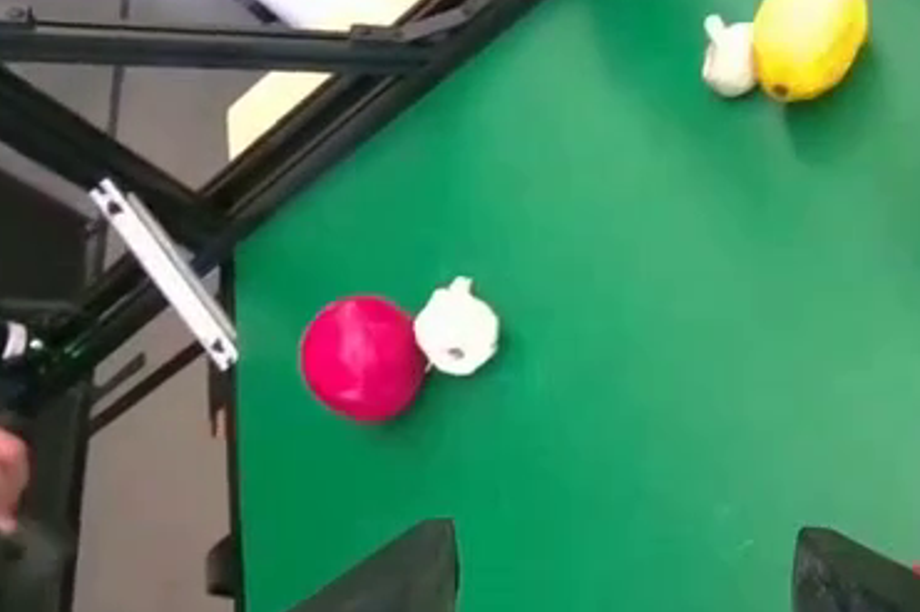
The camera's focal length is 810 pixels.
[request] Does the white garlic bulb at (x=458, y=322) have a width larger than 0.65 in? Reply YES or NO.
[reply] YES
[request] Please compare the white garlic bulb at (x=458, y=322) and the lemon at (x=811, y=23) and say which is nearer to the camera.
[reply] The white garlic bulb at (x=458, y=322) and the lemon at (x=811, y=23) differ in depth, and the closer of them is the lemon.
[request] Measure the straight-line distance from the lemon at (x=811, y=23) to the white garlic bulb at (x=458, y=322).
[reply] distance from the lemon at (x=811, y=23) to the white garlic bulb at (x=458, y=322) is roughly 217 mm
